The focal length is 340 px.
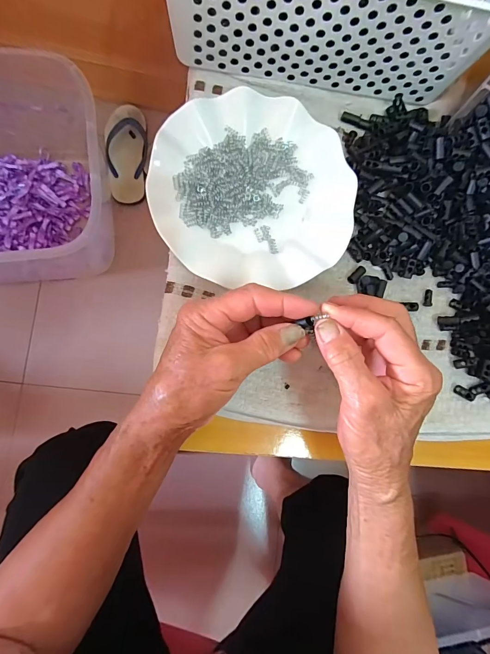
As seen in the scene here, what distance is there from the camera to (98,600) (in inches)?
10.79

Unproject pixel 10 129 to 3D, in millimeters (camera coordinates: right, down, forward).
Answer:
(-539, -454, 788)

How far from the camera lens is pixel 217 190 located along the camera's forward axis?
31.1cm

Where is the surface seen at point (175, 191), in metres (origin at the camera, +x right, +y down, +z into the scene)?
(-0.062, -0.120, 0.304)

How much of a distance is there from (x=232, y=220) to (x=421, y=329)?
211 mm

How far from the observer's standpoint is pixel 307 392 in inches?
12.29

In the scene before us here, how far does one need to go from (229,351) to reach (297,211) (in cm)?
17.5

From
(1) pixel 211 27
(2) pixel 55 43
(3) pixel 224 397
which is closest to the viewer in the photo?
(3) pixel 224 397

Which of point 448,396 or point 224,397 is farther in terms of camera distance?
point 448,396

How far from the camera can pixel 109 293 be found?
79.7 centimetres

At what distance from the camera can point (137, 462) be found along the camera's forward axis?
0.239 m

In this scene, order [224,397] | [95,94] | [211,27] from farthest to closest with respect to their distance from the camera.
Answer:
[95,94] > [211,27] > [224,397]

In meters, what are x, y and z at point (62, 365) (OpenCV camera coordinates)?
(-0.410, 0.086, 0.772)

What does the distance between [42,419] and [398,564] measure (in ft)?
2.457

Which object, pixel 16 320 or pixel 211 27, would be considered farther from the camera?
pixel 16 320

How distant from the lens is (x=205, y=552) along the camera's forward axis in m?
0.760

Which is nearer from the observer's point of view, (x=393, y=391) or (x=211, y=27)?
(x=393, y=391)

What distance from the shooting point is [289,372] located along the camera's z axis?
1.031 feet

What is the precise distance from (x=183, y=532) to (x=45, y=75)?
3.470 feet

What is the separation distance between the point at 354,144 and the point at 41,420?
79.0cm

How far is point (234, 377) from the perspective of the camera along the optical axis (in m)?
0.222

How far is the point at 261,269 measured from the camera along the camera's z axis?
308 millimetres
